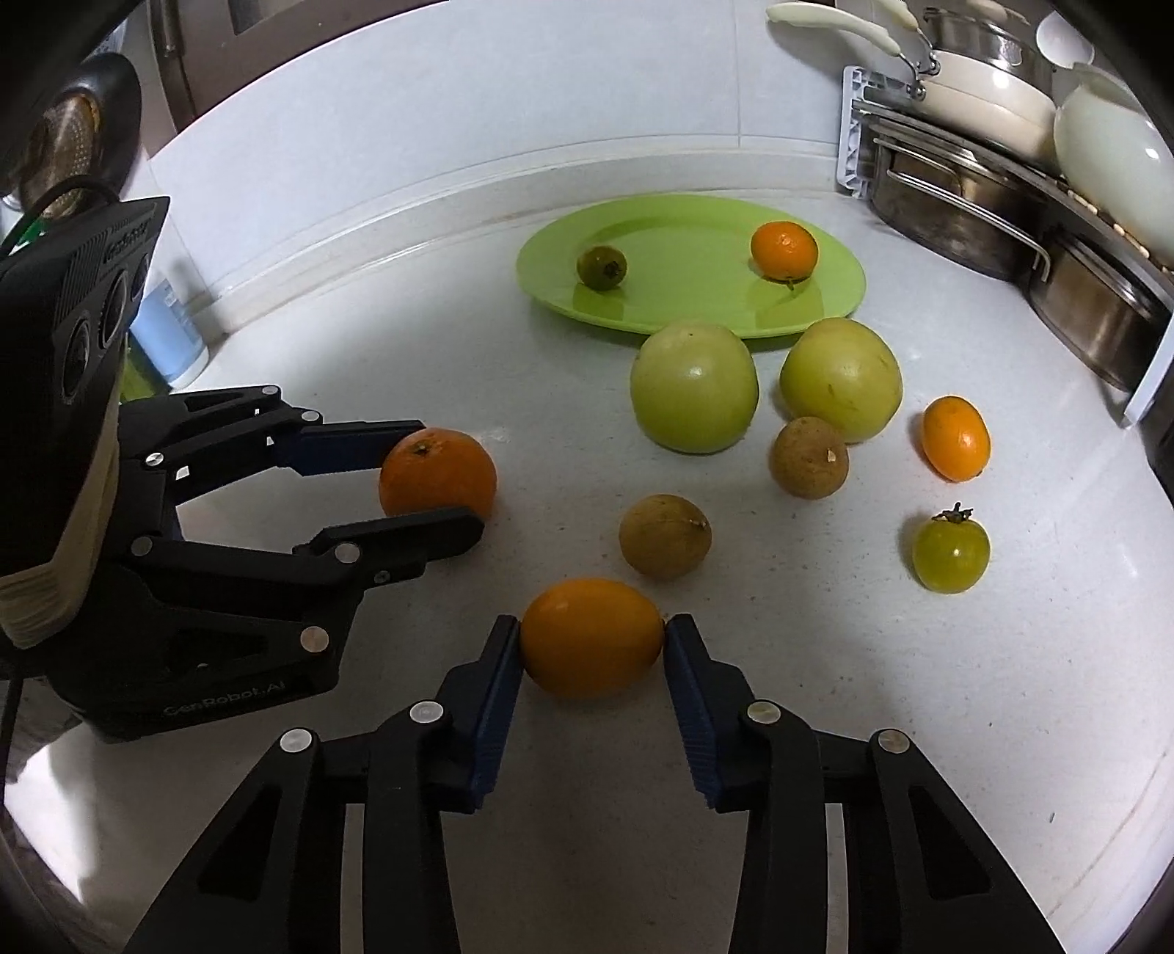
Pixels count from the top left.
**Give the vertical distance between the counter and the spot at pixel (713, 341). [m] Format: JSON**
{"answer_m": 0.042}

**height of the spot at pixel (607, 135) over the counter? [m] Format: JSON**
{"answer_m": 0.067}

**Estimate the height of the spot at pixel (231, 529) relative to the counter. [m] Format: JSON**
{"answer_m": 0.000}

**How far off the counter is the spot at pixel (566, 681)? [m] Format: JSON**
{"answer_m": 0.021}

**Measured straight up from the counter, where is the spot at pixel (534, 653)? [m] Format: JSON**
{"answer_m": 0.025}

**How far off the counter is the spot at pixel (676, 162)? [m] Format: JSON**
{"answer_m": 0.033}

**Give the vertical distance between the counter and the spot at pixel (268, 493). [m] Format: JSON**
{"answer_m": 0.000}

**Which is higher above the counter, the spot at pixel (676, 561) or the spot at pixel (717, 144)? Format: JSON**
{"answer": "spot at pixel (717, 144)"}

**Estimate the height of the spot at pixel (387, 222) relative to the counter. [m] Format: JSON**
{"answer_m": 0.036}

